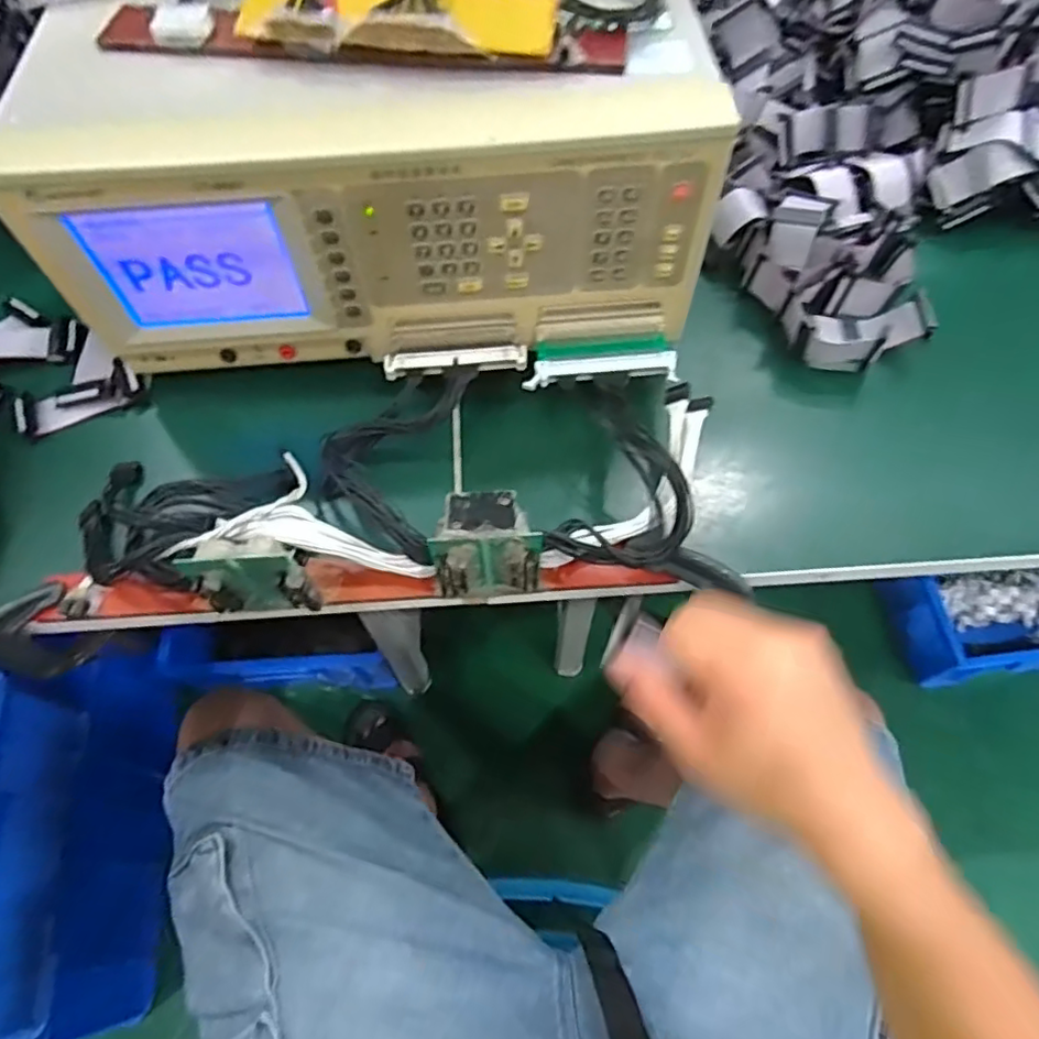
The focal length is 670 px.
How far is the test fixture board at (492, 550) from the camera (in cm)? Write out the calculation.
Endpoints: (428, 544), (543, 544)
Real size ≈ 6.9 cm
Size in pixels = 543 − 428 = 115 px
Distance = focal length × real size / size in pixels = 670 × 6.9 / 115 = 40.2 cm
